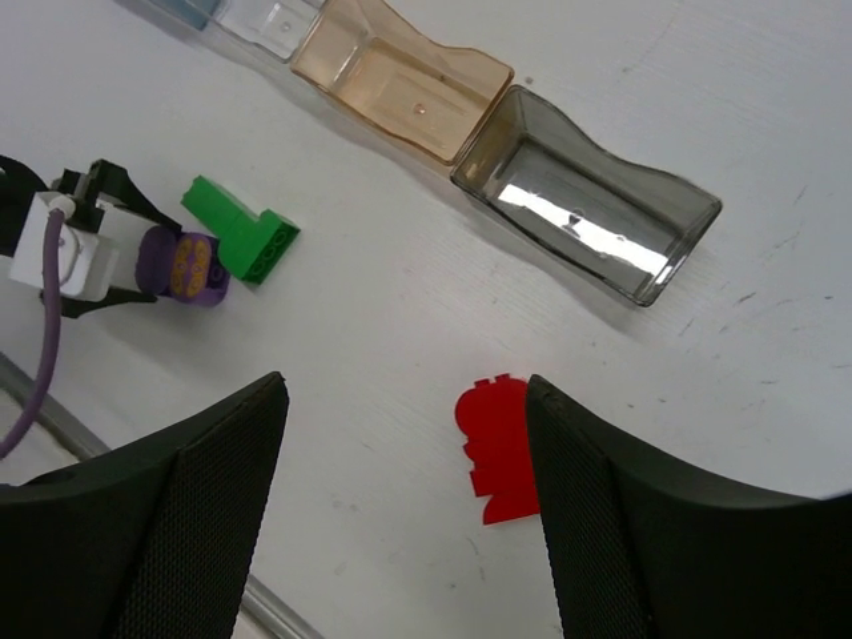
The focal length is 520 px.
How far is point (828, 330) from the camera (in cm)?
35.3
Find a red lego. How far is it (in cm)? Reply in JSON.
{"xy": [495, 446], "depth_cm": 37.4}
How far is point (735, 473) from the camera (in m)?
0.363
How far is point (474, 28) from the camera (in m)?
0.433
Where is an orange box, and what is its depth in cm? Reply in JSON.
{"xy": [400, 80], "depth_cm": 44.7}
